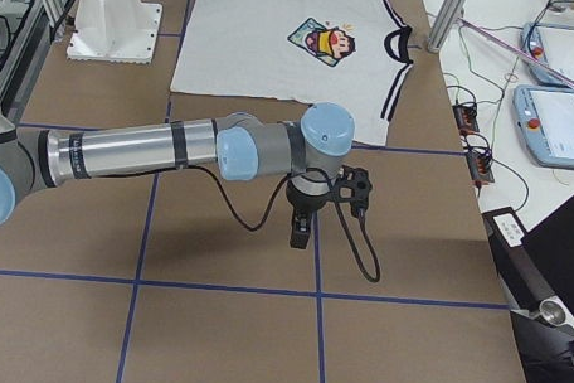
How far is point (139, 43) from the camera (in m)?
1.44
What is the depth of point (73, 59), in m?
1.41
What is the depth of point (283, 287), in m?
1.02
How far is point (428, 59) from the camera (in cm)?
141.4
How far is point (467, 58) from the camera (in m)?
1.57
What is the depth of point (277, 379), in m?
0.91
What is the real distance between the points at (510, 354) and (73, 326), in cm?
89.2
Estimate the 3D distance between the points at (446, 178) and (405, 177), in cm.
10.1
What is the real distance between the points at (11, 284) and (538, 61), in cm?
164.5
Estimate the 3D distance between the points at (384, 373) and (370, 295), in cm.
15.5
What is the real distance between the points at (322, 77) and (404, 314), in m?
0.69
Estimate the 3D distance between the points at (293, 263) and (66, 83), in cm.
83.0
